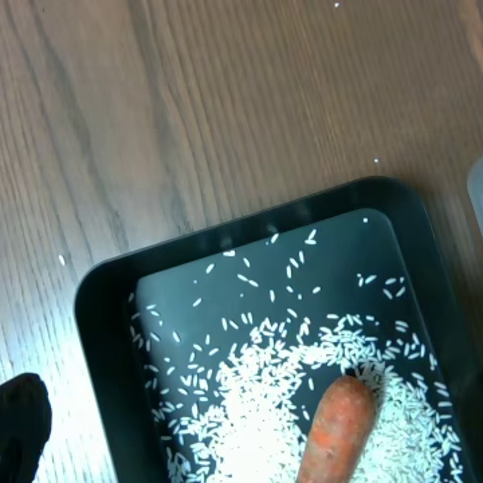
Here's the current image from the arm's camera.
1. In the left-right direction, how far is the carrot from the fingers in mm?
46 right
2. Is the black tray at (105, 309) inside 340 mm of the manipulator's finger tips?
Yes.
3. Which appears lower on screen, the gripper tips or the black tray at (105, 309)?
The gripper tips.
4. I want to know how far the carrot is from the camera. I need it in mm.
220
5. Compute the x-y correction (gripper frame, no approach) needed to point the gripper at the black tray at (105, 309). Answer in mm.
83 left / 73 down
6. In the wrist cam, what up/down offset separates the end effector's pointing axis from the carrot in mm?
109 down
